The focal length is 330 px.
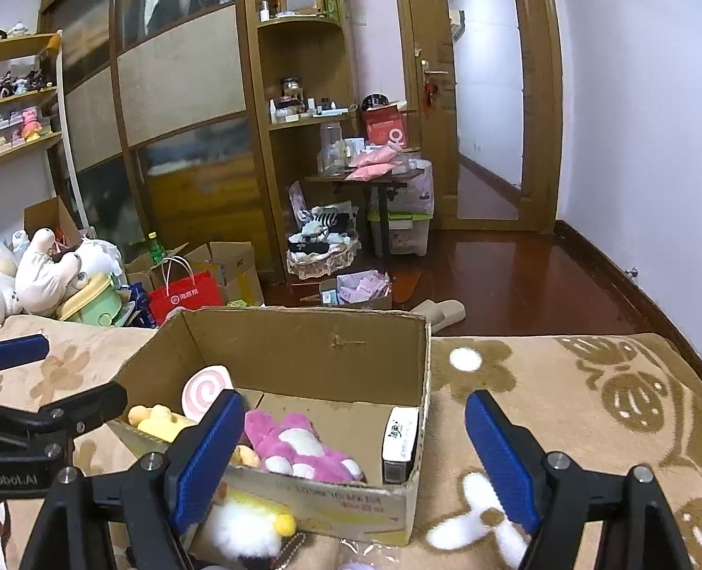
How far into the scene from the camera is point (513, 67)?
1339mm

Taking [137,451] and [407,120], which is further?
[407,120]

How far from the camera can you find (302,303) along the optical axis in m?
1.241

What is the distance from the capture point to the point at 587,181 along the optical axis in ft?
4.463

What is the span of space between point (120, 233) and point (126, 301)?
92.0cm

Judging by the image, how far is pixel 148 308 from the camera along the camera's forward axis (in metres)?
0.891

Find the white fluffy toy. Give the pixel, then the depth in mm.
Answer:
(245, 530), 158 mm

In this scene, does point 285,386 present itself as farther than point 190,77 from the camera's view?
No

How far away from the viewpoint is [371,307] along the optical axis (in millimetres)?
1097

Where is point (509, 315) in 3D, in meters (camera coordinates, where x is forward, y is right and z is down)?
(1.140, 0.600, 0.108)

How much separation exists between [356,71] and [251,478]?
1767 mm

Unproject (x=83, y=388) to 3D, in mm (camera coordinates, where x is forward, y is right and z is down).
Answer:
(345, -395, 143)

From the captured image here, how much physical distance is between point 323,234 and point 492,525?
3.802ft

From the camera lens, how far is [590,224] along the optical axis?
1.390 metres

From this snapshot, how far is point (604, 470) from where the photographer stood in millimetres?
179

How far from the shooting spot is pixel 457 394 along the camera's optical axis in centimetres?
29.4

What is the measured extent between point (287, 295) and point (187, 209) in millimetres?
642

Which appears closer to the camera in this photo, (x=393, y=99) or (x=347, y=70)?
(x=347, y=70)
